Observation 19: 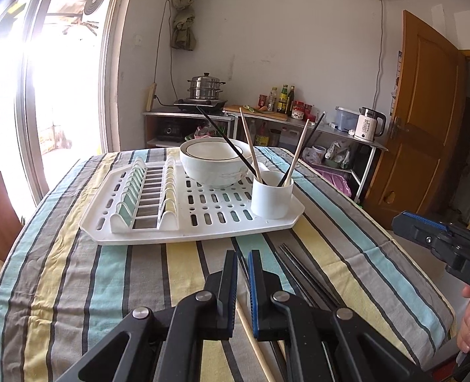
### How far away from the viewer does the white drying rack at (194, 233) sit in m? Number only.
0.294

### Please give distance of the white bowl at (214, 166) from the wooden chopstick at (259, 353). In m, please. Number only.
0.297

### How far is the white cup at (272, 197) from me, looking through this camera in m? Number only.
0.319

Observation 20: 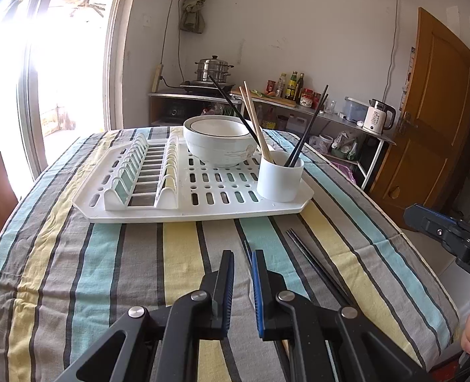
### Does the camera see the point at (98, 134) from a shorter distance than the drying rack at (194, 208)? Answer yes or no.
No.

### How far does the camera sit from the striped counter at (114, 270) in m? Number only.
0.186

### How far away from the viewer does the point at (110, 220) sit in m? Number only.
0.228

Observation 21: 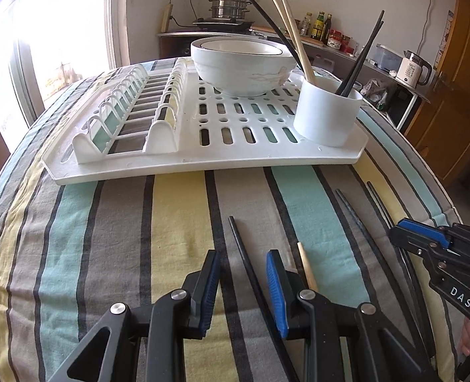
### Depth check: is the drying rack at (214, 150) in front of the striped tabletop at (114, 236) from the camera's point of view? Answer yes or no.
No.

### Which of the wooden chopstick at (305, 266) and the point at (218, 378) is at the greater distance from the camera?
wooden chopstick at (305, 266)

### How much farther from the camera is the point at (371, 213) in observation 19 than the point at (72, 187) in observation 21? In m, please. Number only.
1.334

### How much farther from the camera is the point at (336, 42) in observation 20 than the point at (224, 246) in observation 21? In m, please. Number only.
1.073

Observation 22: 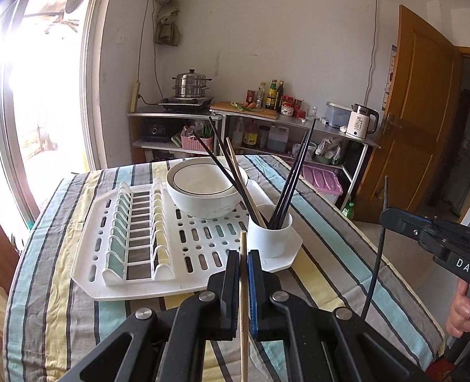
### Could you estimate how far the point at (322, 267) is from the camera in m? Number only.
0.317

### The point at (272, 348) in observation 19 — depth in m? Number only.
0.159

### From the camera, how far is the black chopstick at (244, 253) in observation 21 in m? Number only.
0.132

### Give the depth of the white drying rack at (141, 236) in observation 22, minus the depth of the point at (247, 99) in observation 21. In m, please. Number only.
0.062

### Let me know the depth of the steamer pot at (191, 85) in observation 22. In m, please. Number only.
1.335

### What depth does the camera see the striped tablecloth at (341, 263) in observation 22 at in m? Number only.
0.327

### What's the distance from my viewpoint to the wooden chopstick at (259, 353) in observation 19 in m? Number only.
0.153

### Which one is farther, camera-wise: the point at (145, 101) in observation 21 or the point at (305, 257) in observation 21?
point at (145, 101) in observation 21

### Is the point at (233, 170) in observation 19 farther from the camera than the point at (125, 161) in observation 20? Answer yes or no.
Yes.

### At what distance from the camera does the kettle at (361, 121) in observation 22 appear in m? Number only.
1.122

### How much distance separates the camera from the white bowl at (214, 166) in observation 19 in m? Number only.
0.363

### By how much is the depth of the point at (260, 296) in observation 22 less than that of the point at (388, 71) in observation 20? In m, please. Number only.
1.087

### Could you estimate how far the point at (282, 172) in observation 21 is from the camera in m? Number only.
0.185

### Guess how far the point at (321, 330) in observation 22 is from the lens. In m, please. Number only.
0.059

